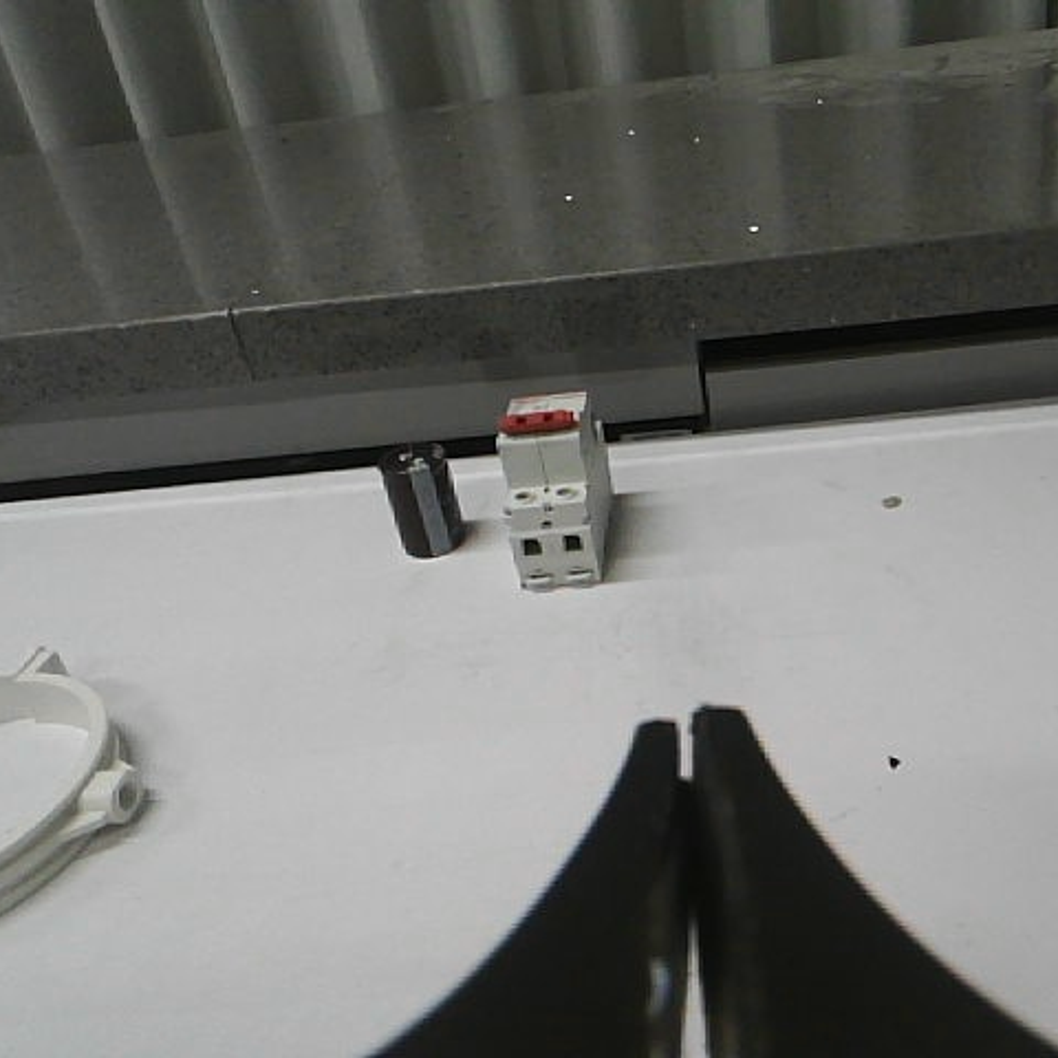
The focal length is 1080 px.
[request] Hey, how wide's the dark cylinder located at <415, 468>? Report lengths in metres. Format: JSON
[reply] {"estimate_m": 0.027}
